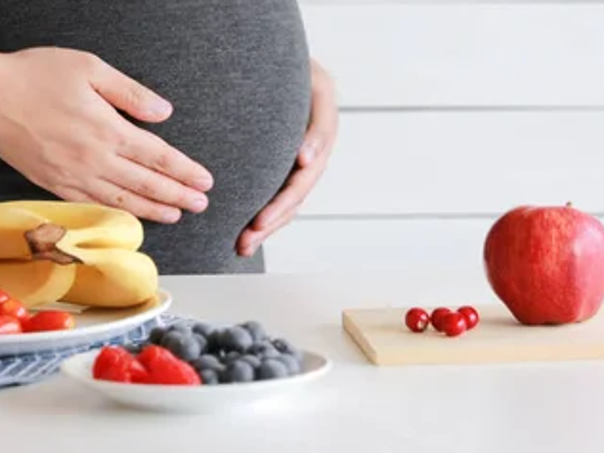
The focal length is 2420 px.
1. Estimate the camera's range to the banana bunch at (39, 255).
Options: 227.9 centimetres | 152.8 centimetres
152.8 centimetres
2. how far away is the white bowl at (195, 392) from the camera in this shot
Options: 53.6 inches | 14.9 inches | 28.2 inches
53.6 inches
